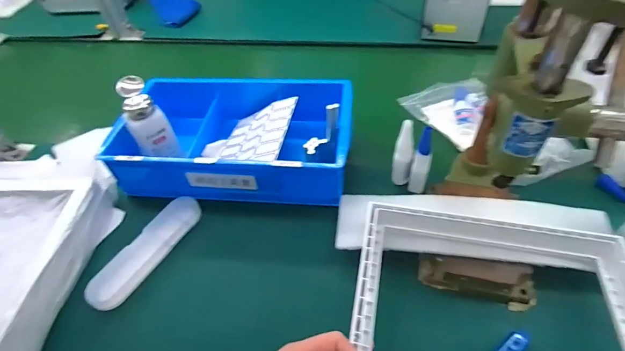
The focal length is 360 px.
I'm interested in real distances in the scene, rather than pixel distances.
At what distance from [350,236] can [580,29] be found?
305 mm

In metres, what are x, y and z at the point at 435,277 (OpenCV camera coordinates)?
(0.147, 0.122, 0.435)

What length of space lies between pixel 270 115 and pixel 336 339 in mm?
360

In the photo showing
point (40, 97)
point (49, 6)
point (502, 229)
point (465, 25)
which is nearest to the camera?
point (502, 229)

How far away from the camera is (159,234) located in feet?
1.633

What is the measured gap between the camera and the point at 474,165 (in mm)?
496

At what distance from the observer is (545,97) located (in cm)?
29.0

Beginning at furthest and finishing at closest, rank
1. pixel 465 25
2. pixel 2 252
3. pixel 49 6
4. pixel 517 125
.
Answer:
pixel 49 6 → pixel 465 25 → pixel 2 252 → pixel 517 125

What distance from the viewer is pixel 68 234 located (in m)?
0.471

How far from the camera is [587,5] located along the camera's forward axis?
23.7cm

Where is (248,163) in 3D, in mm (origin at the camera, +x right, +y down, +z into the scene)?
(-85, -16, 481)

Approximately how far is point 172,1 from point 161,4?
0.155 feet

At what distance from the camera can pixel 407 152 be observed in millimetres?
502

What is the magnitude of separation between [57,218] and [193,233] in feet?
0.569

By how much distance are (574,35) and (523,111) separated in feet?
0.223

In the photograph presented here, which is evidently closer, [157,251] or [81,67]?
[157,251]

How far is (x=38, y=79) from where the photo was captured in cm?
113.7

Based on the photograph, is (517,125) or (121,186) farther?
(121,186)

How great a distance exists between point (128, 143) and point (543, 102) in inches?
21.22

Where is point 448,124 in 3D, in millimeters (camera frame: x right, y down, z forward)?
(232, -86, 618)

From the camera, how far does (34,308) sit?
418 mm

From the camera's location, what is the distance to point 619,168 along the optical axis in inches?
18.94

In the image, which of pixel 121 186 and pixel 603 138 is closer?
pixel 603 138
